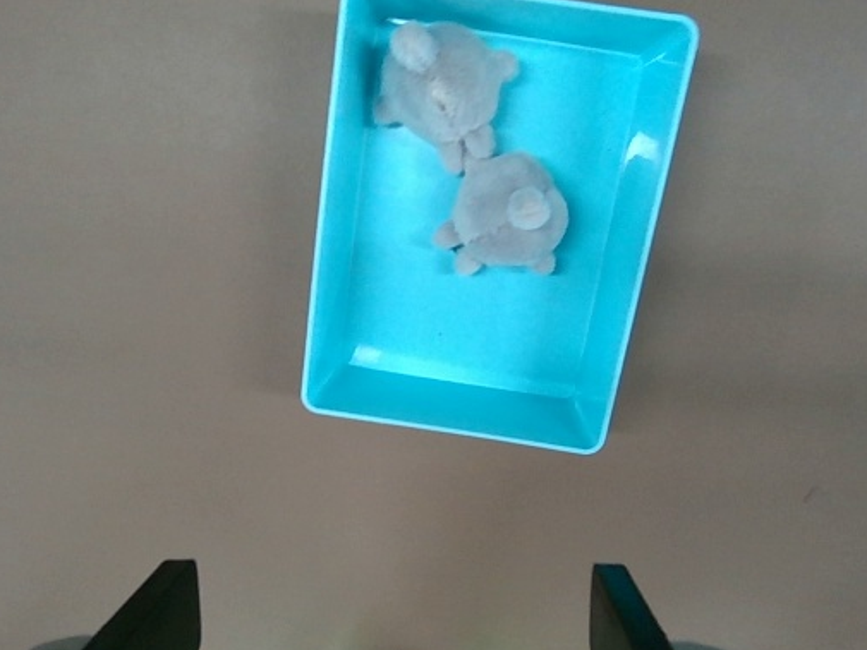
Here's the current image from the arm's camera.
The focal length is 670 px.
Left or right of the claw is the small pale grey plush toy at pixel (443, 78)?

right

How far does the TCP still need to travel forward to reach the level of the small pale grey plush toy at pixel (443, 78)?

33.8 centimetres

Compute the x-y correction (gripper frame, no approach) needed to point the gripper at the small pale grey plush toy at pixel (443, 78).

1.5 centimetres right / 23.1 centimetres up

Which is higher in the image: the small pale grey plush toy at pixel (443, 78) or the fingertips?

the small pale grey plush toy at pixel (443, 78)

